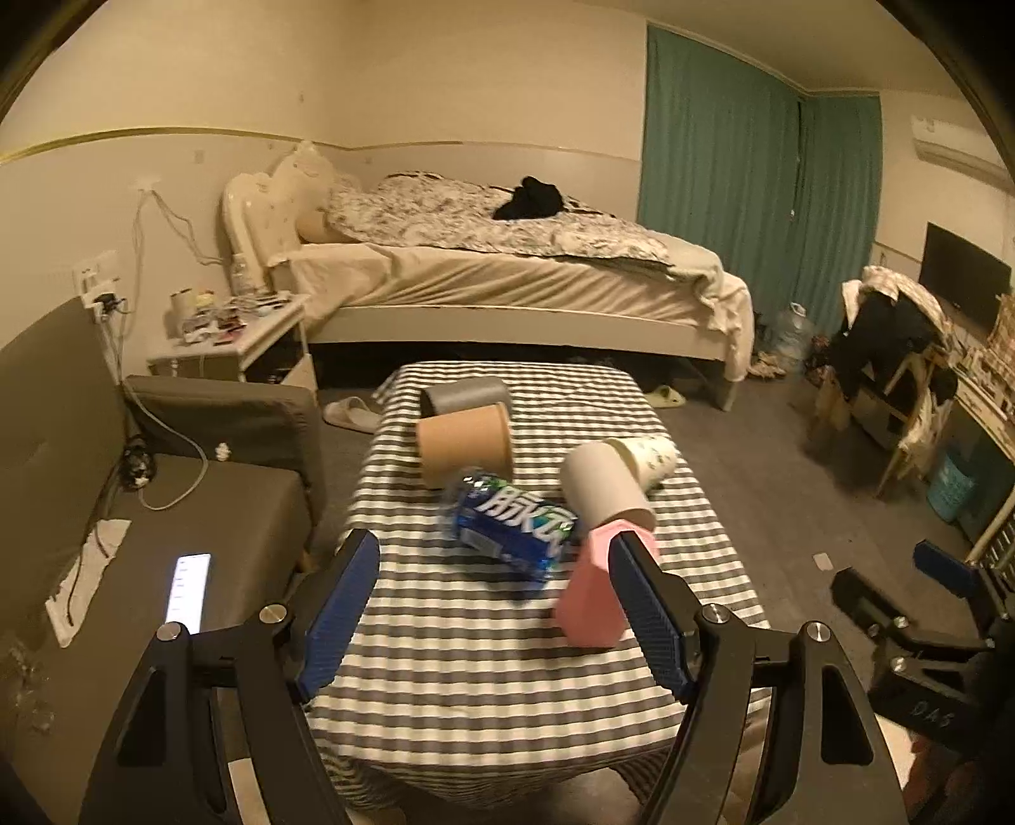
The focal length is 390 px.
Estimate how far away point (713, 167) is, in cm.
216.0
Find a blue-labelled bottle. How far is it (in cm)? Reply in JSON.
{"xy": [514, 524], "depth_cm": 29.9}
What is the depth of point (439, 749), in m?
0.199
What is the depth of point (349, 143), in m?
2.072
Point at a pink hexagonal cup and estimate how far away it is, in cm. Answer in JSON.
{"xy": [594, 591], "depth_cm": 24.0}
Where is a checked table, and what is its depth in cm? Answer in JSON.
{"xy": [483, 667], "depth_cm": 25.6}
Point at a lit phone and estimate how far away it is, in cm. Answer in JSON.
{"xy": [188, 587], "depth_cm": 44.7}
